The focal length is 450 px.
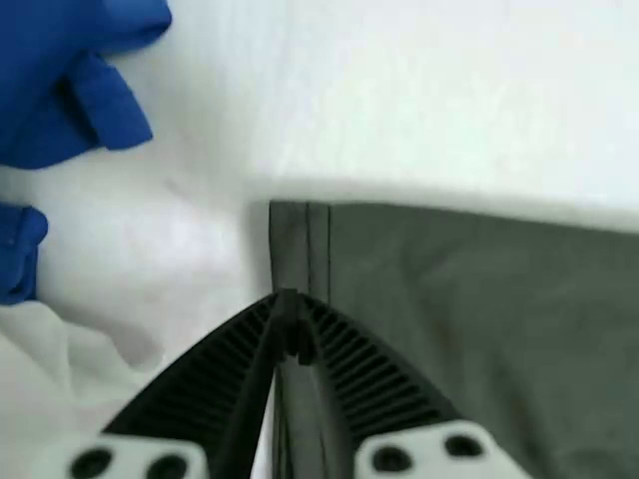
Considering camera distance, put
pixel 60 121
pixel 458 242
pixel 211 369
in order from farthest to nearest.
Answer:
pixel 458 242 → pixel 60 121 → pixel 211 369

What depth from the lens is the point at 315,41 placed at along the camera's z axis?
0.123 metres

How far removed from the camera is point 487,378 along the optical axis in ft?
0.522

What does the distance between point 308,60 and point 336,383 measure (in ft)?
0.281

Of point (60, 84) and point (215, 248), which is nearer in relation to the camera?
point (60, 84)

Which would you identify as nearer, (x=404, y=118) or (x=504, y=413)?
(x=404, y=118)

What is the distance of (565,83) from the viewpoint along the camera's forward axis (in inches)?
5.03

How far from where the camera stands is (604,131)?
134 mm

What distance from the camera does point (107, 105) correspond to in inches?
4.20

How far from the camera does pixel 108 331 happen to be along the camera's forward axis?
0.163 m

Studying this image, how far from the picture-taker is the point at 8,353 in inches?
4.91

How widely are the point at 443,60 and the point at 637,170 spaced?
0.071 m

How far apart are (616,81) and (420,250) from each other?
7.3cm

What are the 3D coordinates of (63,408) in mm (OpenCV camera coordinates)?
(-79, 52, 140)

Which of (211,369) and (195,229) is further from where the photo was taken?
(195,229)

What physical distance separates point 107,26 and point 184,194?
2.13 inches

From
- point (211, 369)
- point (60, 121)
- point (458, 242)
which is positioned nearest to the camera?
point (211, 369)

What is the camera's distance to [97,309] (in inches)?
6.27

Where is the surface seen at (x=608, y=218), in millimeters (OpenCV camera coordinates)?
(93, -7, 146)

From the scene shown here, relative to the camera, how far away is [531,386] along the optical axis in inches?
6.38

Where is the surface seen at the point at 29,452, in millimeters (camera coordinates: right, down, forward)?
(-89, 65, 138)

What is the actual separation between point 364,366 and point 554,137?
0.301 ft

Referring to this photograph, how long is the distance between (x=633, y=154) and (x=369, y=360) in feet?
0.349
